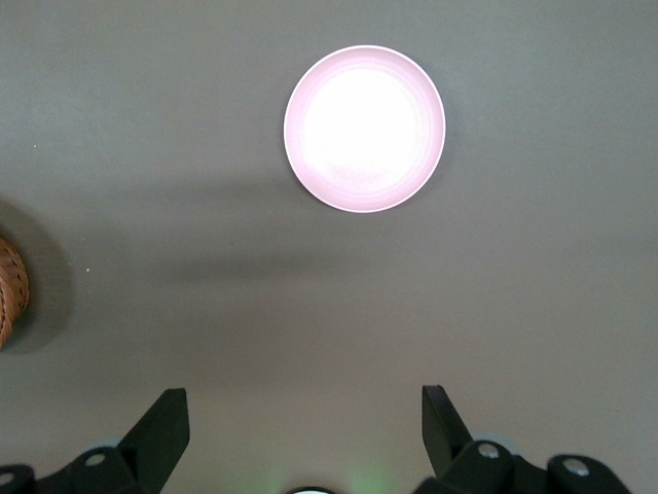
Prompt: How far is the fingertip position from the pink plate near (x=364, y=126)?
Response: 39.8cm

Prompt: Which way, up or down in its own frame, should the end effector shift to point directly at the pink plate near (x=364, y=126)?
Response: up

